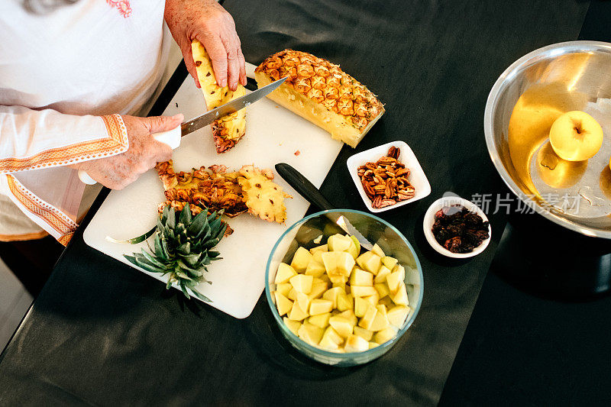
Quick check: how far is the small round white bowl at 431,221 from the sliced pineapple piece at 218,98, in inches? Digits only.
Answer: 13.2
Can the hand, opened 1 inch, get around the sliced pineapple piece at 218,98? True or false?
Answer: False.
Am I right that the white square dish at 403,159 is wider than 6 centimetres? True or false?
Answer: True.
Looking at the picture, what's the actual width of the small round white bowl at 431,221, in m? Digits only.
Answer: 0.090
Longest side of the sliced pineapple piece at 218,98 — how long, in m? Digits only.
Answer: 0.154
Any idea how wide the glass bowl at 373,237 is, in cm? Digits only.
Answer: 19.5
